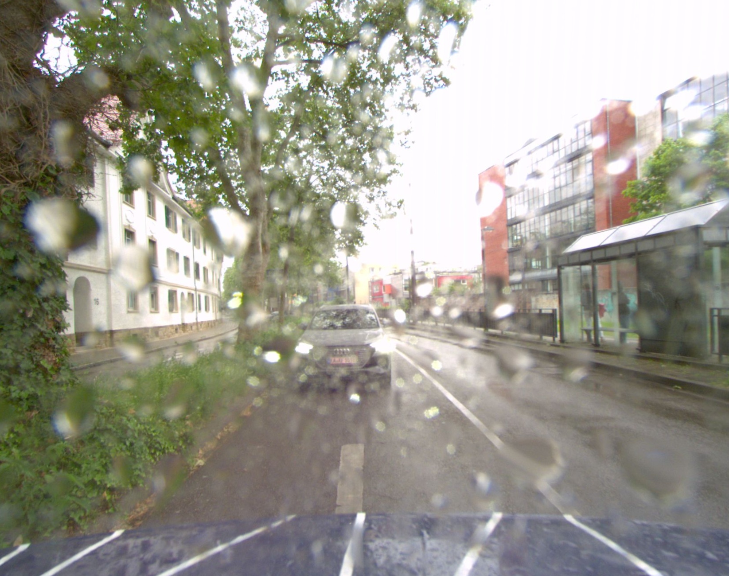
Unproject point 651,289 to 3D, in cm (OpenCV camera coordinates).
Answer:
(618, 6, 874)

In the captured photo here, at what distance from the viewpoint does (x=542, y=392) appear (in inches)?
288

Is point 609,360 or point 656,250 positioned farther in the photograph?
point 609,360

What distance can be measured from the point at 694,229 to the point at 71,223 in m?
10.2

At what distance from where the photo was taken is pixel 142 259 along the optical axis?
78.0ft

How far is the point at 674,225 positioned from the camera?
878 centimetres

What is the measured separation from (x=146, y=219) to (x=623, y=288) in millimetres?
24800

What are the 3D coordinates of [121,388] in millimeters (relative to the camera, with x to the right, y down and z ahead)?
(-4045, 1677, 6585)

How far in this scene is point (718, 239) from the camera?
7695 millimetres

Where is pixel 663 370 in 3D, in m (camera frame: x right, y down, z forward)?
(6.07, 1.68, 8.13)

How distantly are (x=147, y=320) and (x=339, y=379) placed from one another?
21012mm

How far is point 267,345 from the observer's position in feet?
34.6

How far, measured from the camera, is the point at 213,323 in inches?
1698

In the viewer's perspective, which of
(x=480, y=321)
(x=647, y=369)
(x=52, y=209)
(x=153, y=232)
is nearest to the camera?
(x=52, y=209)

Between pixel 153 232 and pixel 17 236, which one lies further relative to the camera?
pixel 153 232

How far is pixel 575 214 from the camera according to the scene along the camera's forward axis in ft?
124

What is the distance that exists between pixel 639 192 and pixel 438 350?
2252 centimetres

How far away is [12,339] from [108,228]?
2009 cm

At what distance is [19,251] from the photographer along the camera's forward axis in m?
3.20

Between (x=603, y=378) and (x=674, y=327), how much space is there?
1688 mm

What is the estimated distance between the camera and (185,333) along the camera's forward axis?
31.1 m

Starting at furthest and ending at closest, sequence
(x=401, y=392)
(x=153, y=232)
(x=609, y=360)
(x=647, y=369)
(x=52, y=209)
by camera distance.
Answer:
1. (x=153, y=232)
2. (x=609, y=360)
3. (x=647, y=369)
4. (x=401, y=392)
5. (x=52, y=209)

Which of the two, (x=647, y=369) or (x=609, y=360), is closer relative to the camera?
(x=647, y=369)
